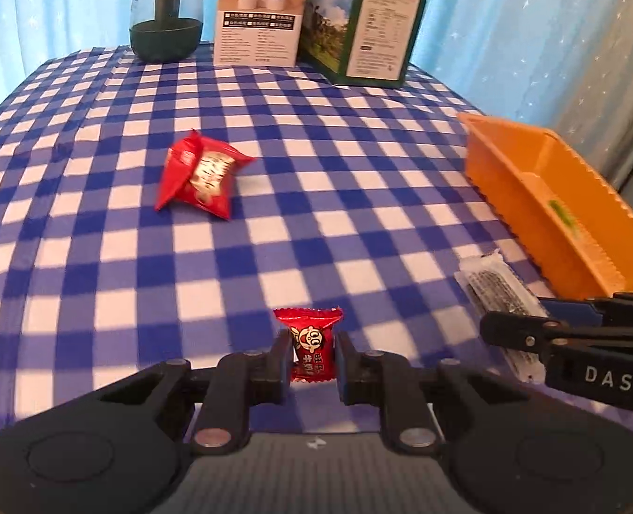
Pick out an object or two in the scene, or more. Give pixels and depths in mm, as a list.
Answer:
- red candy (309, 350): 144 mm

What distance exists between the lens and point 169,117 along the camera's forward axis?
0.344 metres

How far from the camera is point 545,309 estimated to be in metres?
0.180

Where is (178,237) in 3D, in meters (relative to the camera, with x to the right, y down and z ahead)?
(-0.100, -0.014, 0.242)

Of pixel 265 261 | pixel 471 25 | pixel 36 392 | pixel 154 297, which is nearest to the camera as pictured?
pixel 36 392

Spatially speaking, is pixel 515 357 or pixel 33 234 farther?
pixel 33 234

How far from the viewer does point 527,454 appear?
0.160 ft

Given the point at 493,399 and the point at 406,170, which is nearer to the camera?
the point at 493,399

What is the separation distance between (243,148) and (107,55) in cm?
44.2

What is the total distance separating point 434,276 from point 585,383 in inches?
6.74

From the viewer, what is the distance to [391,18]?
0.418 metres

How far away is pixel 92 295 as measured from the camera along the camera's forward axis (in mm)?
195

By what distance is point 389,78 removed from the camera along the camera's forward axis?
0.500 metres

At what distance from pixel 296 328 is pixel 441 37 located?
90.6cm

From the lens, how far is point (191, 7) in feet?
1.466

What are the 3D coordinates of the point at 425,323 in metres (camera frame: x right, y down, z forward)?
(0.076, 0.046, 0.232)

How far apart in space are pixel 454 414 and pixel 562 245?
252mm

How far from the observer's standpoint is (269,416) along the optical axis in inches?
6.81
